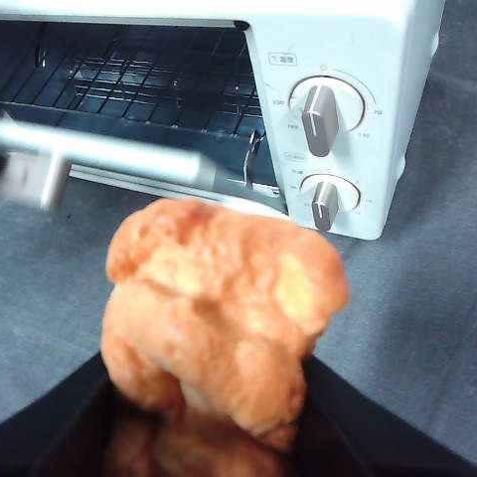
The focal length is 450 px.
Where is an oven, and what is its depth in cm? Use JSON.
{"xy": [351, 40], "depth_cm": 18.3}
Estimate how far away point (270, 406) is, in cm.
8.4
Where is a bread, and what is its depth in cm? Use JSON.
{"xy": [224, 299], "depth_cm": 9.3}
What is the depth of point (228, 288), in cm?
9.3
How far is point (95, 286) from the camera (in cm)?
39.2
